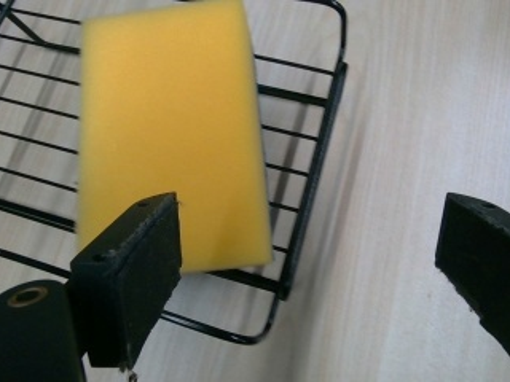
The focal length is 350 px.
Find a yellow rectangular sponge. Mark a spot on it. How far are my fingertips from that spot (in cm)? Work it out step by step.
Where the fingertips would meet: at (308, 214), depth ≈ 11.4 cm
Yellow rectangular sponge: at (172, 139), depth ≈ 12.9 cm
Ahead = object depth − fingertip depth = 12.9 − 11.4 = 1.5 cm
Right of the fingertips ≈ -4.9 cm
Down from the fingertips ≈ -2.7 cm
Distance = √(ahead² + right² + down²) = √(1.5² + (-4.9)² + (-2.7)²) = 5.8 cm
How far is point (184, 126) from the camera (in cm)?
13.0
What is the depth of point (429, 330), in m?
0.17
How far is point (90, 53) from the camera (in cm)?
13.9
